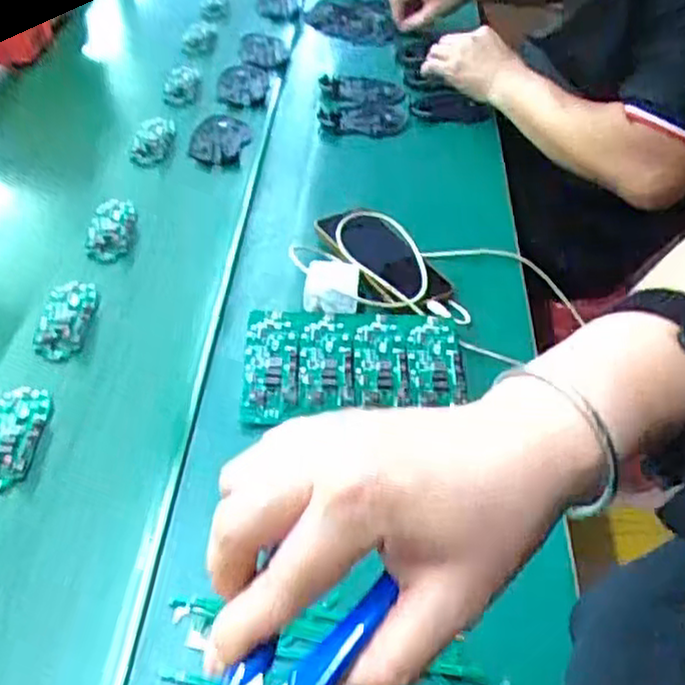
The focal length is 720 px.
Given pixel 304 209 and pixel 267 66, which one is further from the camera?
pixel 267 66

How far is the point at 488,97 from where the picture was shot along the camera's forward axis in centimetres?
91.9

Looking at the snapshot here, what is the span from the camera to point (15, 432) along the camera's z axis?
0.576 m

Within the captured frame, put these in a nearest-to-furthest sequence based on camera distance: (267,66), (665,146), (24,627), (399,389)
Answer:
(24,627), (399,389), (665,146), (267,66)

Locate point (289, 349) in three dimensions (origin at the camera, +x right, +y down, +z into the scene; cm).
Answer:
(-4.6, 0.6, 63.1)

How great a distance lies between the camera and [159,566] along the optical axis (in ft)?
1.655

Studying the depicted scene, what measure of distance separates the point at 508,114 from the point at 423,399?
44.5 centimetres

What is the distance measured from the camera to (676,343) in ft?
0.929

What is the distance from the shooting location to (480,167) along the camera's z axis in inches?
39.77

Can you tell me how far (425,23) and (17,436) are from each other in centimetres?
82.6

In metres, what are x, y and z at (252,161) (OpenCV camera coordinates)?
(-0.105, -0.213, 0.848)

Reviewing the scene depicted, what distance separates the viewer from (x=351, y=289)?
661 millimetres

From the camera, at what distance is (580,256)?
41.19 inches

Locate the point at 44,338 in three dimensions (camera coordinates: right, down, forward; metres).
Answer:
(-0.267, -0.003, 0.646)

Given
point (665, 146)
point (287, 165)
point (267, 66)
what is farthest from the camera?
point (267, 66)

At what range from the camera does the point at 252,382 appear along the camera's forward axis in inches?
23.89

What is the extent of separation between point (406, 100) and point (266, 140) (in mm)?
203

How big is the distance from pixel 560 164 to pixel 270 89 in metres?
0.377

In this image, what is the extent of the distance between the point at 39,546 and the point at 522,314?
539mm

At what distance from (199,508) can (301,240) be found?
0.302 metres

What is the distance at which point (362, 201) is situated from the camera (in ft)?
3.305

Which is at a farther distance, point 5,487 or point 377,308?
point 377,308

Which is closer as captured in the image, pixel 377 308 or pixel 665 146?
pixel 377 308
